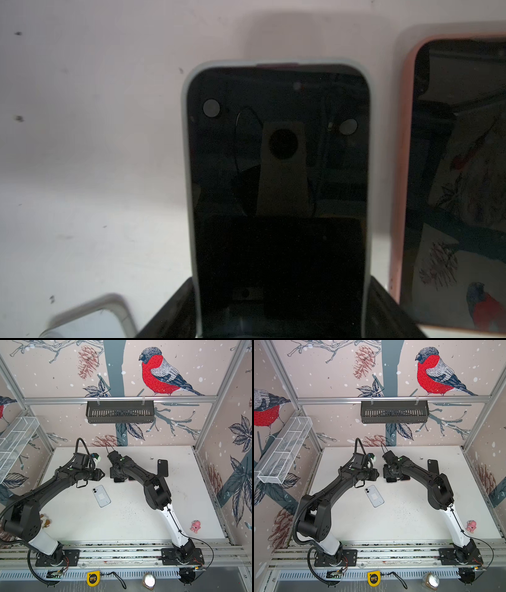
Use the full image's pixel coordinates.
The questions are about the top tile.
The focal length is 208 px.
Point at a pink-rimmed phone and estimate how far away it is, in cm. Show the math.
Pixel: (479, 184)
Opposite edges: (466, 330), (492, 38)
Size in pixels = √((492 − 466)² + (330 − 38)²) = 293 px
Real size ≈ 14.6 cm
Distance from the camera = focal length × real size / size in pixels = 208 × 14.6 / 293 = 10.4 cm
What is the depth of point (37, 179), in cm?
14.8
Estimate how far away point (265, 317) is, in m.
0.081
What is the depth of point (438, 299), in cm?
11.6
